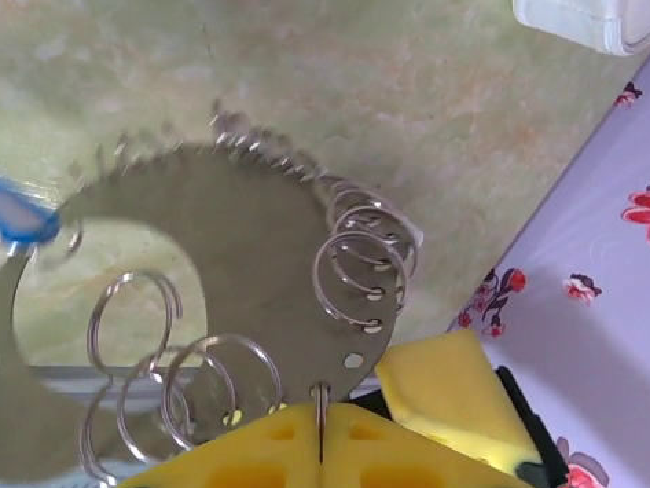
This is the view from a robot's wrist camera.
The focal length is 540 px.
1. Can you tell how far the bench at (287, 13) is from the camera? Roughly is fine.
The distance between the lens and the bench at (287, 13) is 12 inches.
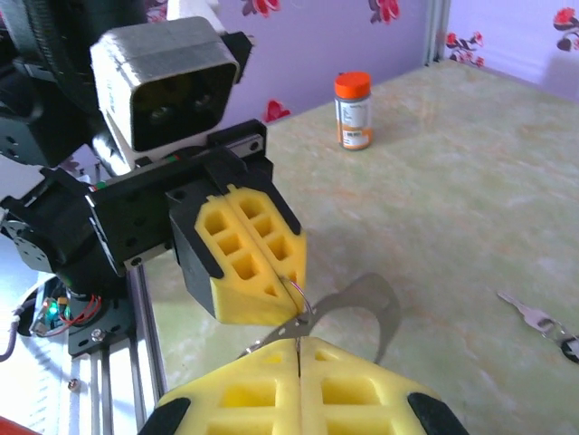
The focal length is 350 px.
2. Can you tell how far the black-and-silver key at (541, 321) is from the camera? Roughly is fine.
The distance between the lens and the black-and-silver key at (541, 321) is 13 inches.
